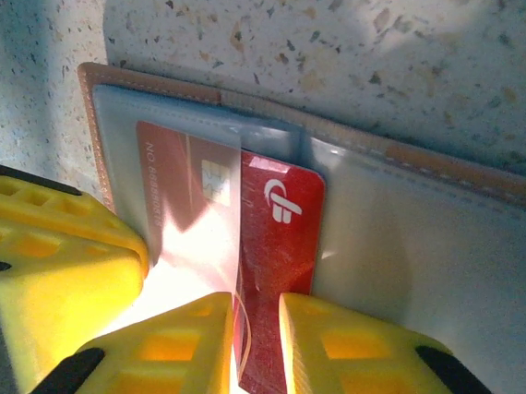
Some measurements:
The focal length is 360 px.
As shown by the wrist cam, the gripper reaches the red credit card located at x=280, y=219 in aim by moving up.
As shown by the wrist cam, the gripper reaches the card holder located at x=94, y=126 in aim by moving up.
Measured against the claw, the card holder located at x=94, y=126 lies left.
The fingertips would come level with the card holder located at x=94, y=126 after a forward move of 4.4 cm.
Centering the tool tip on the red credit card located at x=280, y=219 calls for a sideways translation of 0.5 cm to the right.
